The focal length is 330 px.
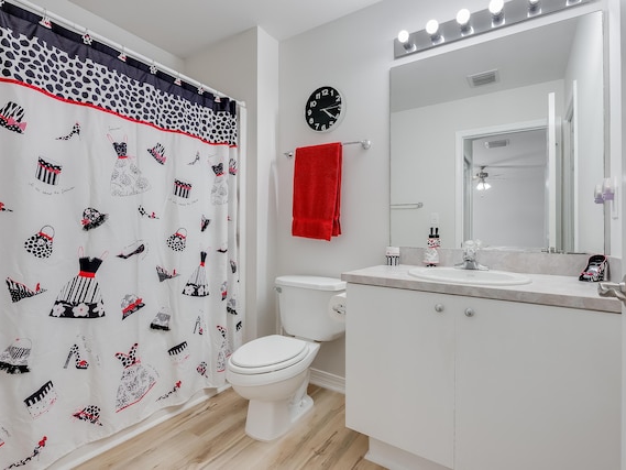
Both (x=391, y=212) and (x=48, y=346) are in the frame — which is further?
(x=391, y=212)

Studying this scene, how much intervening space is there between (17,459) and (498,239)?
225cm

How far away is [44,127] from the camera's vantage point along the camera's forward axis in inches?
54.2

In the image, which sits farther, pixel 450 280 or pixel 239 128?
pixel 239 128

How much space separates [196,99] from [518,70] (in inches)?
68.7

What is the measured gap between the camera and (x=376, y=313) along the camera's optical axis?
1.41 meters

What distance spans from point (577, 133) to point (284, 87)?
178cm

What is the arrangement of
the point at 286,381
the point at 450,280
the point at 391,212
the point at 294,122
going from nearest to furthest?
1. the point at 450,280
2. the point at 286,381
3. the point at 391,212
4. the point at 294,122

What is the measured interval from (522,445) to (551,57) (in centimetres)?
163

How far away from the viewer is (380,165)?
6.49ft

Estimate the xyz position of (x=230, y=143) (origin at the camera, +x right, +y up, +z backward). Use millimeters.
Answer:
(-539, 599, -2179)

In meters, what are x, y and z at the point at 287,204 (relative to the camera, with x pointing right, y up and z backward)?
(-0.18, 0.22, -2.35)

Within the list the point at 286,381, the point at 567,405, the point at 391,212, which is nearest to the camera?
the point at 567,405

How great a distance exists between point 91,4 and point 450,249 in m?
2.57

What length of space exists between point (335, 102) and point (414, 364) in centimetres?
162

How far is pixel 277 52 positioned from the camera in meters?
2.41

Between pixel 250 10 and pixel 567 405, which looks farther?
pixel 250 10

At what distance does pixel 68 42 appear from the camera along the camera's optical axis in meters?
1.45

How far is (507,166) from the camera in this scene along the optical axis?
1594mm

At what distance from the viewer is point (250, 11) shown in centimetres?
208

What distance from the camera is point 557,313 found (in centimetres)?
104

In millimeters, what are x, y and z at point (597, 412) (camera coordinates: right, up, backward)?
(870, -541, -986)

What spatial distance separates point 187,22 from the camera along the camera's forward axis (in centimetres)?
220
